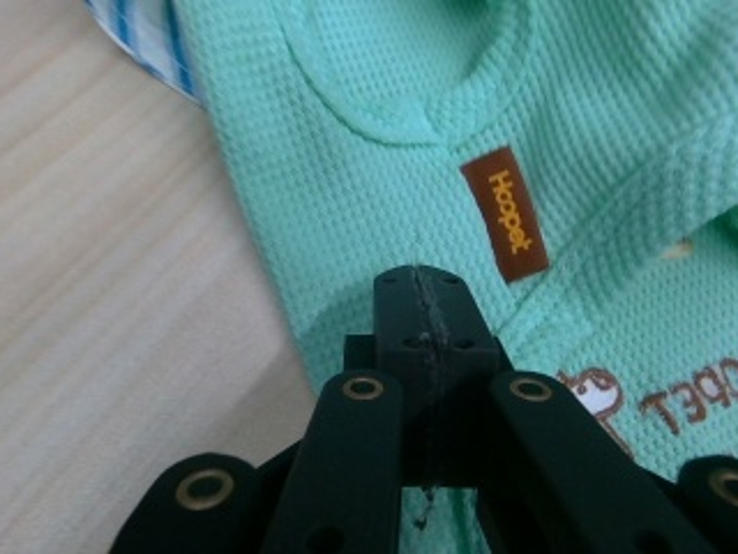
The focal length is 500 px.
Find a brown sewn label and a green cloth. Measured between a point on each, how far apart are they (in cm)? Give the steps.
Brown sewn label: at (492, 174), depth ≈ 12.9 cm
Green cloth: at (365, 93), depth ≈ 13.4 cm
Gap in the image plane ≈ 4.0 cm
Depth gap = 13.4 - 12.9 = 0.5 cm
Total distance = √(gap in the image plane² + depth gap²) = √(4.0² + 0.5²) = 4.0 cm
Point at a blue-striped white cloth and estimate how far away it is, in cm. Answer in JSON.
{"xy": [139, 21], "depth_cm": 14.1}
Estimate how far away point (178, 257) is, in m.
0.119
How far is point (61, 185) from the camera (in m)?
0.123
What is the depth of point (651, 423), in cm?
11.4
